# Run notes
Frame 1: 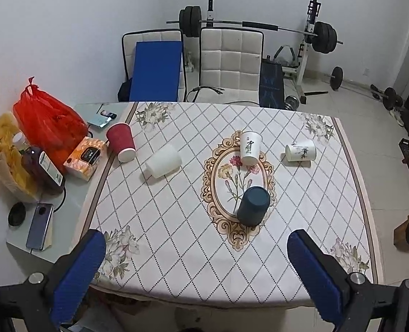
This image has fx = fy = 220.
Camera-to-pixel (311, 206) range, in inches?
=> 23.0 inches
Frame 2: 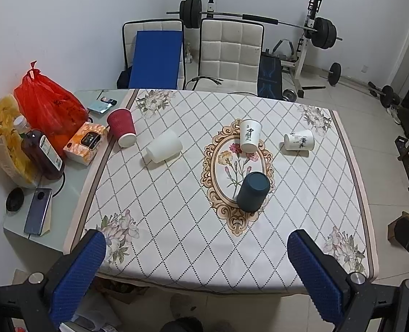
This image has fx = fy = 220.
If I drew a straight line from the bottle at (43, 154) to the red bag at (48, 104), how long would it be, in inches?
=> 7.2 inches
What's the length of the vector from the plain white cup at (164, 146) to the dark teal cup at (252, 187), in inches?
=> 11.0 inches
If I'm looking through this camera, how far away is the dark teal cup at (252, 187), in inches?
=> 19.4 inches
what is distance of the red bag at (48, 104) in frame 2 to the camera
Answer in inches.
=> 22.3 inches
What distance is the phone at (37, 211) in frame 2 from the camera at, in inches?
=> 20.7 inches
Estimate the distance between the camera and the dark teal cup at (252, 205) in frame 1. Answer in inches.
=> 18.9 inches
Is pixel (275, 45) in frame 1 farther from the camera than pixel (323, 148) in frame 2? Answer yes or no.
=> Yes
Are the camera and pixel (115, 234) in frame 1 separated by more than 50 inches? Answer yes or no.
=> No
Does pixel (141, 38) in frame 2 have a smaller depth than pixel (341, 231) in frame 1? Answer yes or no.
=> No
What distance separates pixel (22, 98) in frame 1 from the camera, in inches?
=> 19.6 inches
